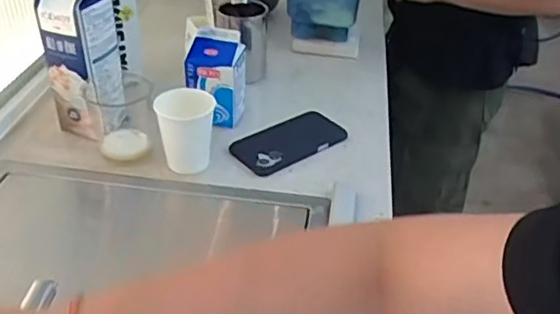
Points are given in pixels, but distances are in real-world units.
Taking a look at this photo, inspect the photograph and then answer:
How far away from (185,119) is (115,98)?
0.442 ft

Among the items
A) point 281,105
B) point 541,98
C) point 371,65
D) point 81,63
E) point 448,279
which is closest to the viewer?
point 448,279

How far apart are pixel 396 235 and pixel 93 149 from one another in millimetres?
543

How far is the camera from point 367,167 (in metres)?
0.79

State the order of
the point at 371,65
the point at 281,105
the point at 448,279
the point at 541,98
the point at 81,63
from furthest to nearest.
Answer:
the point at 541,98
the point at 371,65
the point at 281,105
the point at 81,63
the point at 448,279

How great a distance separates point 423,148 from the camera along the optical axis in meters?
1.12

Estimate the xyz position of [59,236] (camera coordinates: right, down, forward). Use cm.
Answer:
(-32.5, 11.7, 87.0)

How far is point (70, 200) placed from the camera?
2.788 ft

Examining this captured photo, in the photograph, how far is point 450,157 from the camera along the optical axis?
45.00 inches

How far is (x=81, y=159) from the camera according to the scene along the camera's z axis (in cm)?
80.0

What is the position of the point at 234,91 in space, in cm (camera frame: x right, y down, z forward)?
(-6.3, -9.1, 81.0)

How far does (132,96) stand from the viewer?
2.795 ft

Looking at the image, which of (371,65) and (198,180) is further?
(371,65)

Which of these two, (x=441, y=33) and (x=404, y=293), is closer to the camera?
(x=404, y=293)

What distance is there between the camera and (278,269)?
36.4 centimetres

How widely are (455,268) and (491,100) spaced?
0.79 m

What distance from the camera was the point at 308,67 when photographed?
38.81 inches

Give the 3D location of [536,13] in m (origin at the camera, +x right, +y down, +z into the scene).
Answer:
(0.432, -0.242, 0.986)

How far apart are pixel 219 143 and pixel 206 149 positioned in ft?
0.19

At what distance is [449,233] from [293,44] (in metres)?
0.72

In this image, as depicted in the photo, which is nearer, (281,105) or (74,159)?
(74,159)

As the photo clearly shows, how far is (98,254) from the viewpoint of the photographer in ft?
2.92

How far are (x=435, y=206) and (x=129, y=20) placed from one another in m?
0.71
